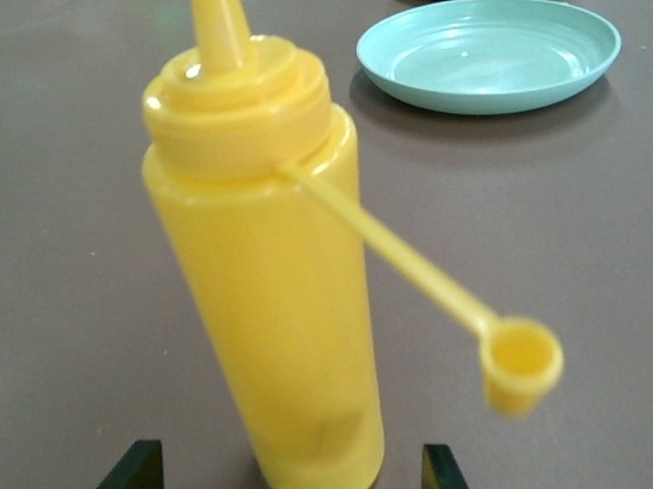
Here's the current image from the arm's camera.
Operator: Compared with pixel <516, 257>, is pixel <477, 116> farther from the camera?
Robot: yep
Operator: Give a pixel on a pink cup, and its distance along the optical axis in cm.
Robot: not visible
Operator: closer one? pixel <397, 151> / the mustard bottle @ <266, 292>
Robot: mustard bottle @ <266, 292>
